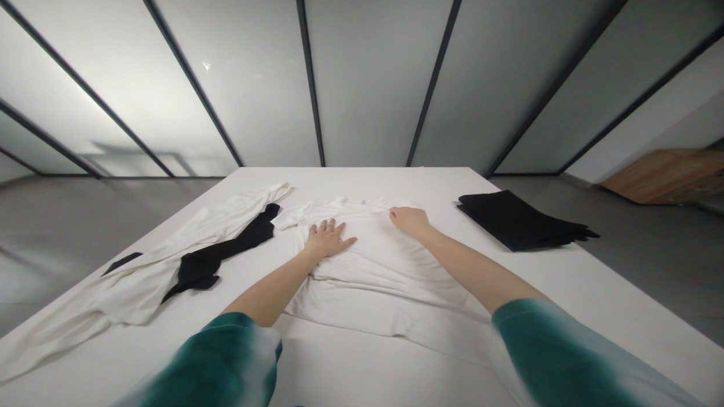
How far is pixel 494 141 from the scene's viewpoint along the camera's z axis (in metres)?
2.05

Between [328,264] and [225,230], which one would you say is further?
[225,230]

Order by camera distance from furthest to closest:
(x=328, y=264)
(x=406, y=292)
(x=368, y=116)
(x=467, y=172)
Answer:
(x=368, y=116), (x=467, y=172), (x=328, y=264), (x=406, y=292)

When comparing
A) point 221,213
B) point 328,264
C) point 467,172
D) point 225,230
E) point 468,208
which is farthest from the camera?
point 467,172

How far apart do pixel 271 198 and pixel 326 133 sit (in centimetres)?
155.5

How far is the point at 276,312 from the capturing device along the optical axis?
0.983 ft

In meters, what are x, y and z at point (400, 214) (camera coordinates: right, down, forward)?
(0.100, 0.039, 0.493)

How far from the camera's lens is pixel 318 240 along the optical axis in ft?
1.47

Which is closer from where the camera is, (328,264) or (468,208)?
(328,264)

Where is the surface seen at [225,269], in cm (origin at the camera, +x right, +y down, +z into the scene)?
(-33.2, 21.2, 40.1)

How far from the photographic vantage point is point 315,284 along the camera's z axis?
371 millimetres

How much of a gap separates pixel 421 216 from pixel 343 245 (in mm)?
222

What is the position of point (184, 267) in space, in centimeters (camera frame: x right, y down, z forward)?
(-40.5, 19.4, 36.8)

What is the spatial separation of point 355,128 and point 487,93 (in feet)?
3.89

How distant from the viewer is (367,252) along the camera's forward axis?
0.46 meters

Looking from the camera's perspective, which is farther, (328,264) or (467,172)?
(467,172)

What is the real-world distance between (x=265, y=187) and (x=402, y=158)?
5.904 ft

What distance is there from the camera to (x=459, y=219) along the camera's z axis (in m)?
0.61

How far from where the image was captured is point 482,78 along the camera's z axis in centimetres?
158.2

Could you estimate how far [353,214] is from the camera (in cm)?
59.1

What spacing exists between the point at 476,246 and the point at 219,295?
0.64m

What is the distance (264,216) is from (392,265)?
43.5 centimetres

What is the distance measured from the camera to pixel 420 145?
2034 mm
